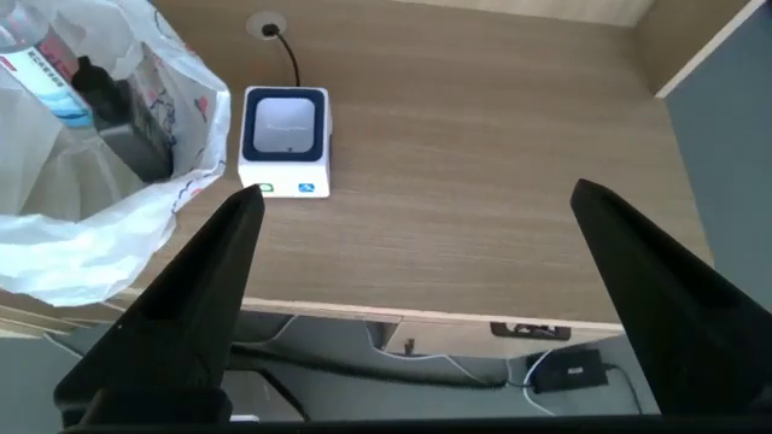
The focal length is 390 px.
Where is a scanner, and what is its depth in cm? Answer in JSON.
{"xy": [285, 138], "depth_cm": 43.3}
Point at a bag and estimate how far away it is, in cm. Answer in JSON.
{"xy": [109, 229], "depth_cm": 35.3}
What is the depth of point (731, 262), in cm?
128.0
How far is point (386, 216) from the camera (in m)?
0.466
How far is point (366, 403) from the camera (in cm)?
108.1
